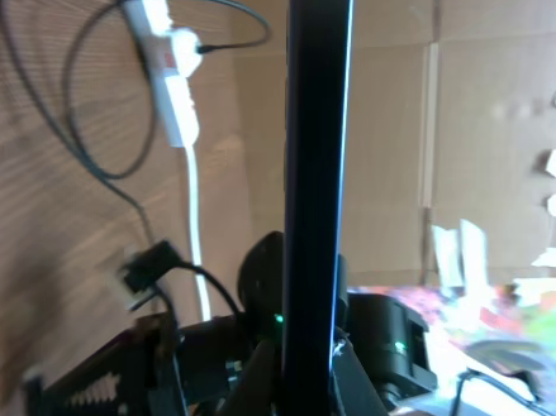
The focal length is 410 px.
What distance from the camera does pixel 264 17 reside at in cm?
92.1

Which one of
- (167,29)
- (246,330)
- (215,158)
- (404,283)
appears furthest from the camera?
(404,283)

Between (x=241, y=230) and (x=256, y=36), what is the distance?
44.2 cm

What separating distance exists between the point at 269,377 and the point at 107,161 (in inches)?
15.44

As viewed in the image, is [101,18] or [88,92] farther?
[101,18]

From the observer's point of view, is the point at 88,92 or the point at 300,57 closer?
the point at 300,57

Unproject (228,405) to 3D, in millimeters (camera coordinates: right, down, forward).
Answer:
(-8, 31, 65)

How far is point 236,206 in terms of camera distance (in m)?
0.922

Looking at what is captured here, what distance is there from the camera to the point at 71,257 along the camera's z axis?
1.180ft

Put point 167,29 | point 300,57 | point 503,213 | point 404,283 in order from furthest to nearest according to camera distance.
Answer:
point 404,283
point 503,213
point 167,29
point 300,57

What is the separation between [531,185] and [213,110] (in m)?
0.766

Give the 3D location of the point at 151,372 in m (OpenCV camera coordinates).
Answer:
(-0.087, 0.113, 0.281)

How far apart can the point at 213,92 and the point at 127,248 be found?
1.407ft

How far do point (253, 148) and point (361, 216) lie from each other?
32.1 centimetres

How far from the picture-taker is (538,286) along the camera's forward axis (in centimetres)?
106.4

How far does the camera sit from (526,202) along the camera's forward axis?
0.988m

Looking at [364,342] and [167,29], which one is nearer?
[364,342]

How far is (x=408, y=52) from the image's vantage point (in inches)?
35.68

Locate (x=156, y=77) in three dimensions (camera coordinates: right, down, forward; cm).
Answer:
(-15.0, -16.1, 51.4)

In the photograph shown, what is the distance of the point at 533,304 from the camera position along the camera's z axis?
108.4cm

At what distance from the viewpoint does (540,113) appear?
915mm

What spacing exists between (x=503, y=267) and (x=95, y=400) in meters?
1.054

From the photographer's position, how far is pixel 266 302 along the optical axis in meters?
0.254
